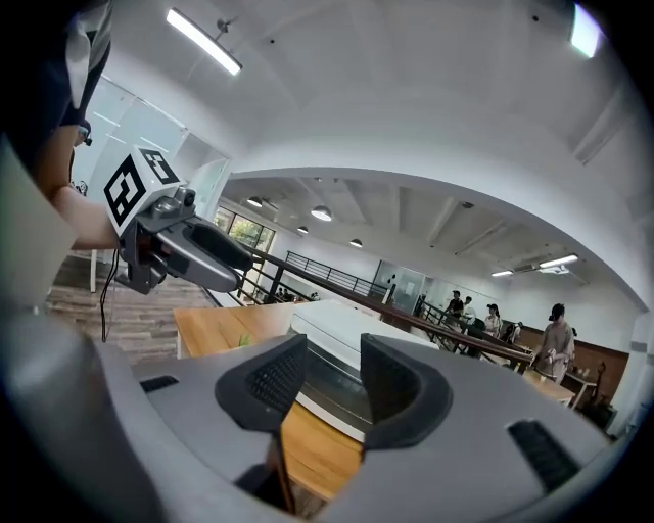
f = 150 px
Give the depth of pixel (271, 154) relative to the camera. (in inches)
About 80.5 inches
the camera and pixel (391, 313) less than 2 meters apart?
Yes
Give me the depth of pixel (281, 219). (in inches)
About 236.4 inches
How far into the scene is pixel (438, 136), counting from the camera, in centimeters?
About 110.8 centimeters
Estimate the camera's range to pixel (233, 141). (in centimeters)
About 214.8 centimeters
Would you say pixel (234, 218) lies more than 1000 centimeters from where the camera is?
No
